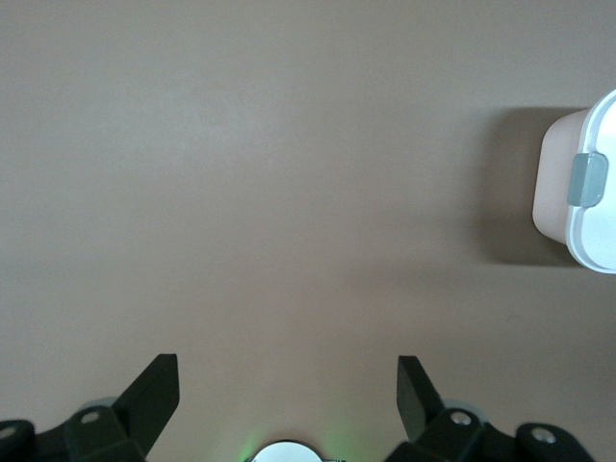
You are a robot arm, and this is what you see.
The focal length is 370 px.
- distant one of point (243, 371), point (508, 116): point (243, 371)
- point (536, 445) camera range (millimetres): 92
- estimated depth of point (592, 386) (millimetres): 668
